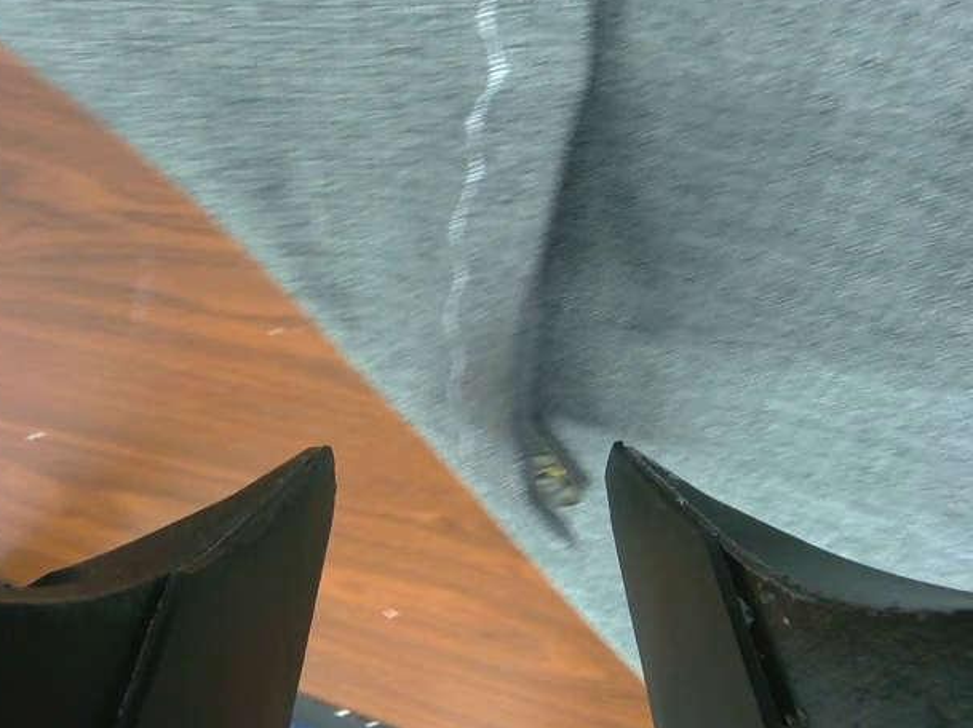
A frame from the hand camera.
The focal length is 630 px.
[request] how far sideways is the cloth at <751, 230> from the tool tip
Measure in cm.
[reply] 6.5cm to the right
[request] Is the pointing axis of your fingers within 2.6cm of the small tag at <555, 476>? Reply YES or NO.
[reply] NO
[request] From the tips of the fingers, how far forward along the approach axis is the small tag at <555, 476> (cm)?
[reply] Approx. 2.9cm
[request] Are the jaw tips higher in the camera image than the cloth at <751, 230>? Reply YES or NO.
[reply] NO
